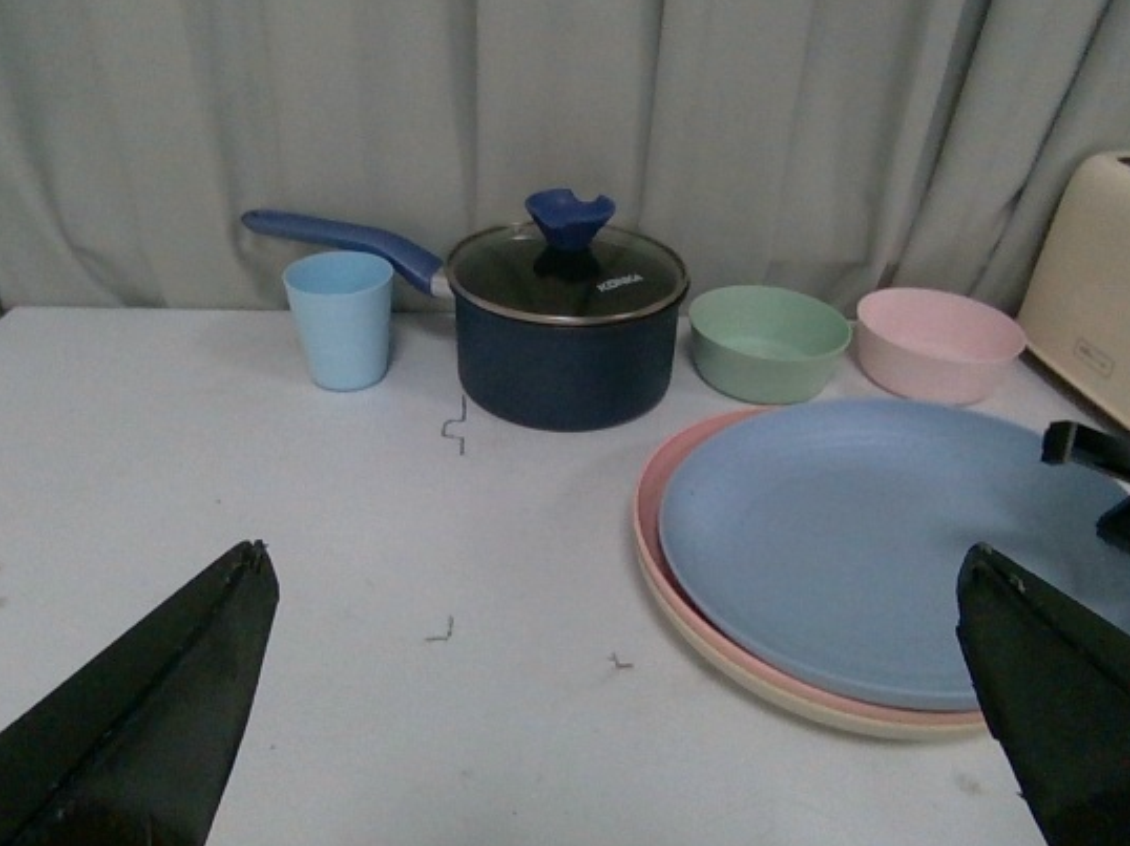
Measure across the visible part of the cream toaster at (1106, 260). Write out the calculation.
Actual span ~ 18.8 cm
Edges: (1106, 156), (1106, 414)
Span in pixels = 414 - 156 = 258 px
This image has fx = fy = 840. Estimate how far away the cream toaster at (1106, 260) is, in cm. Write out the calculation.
Depth = focal length * actual span / span in pixels = 840 * 18.8 / 258 = 61.2 cm
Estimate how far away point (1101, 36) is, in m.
0.584
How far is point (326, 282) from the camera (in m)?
0.612
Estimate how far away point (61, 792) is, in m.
0.063
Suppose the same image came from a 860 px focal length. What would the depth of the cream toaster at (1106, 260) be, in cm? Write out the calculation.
Depth = focal length * actual span / span in pixels = 860 * 18.8 / 258 = 62.7 cm
